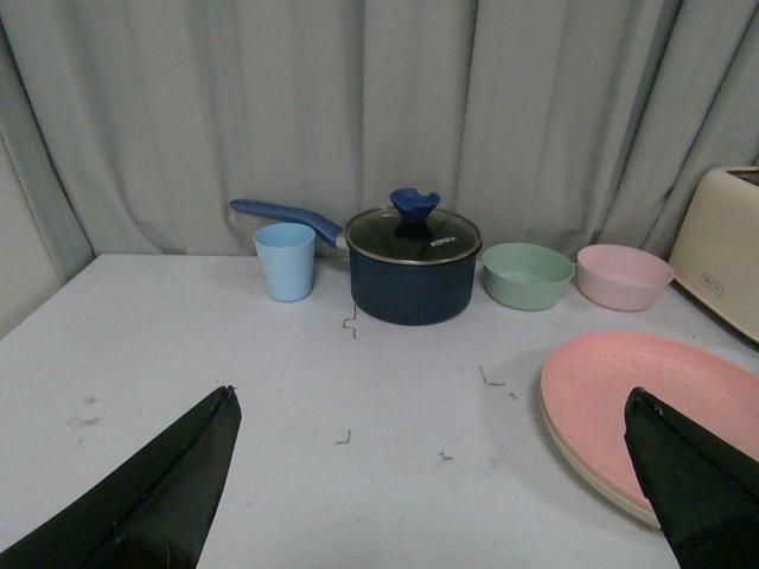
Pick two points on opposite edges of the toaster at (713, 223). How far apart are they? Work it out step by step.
Actual size ≈ 18.2 cm
Endpoints: (713, 170), (713, 312)
Size in the image = 312 - 170 = 142 px
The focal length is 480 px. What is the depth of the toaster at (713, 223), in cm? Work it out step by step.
Distance = focal length × actual size / size in the image = 480 × 18.2 / 142 = 61.5 cm
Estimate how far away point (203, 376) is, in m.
0.492
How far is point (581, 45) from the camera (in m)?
0.539
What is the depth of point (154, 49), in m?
0.526
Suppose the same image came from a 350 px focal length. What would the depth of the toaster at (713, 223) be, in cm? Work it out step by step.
Distance = focal length × actual size / size in the image = 350 × 18.2 / 142 = 44.9 cm
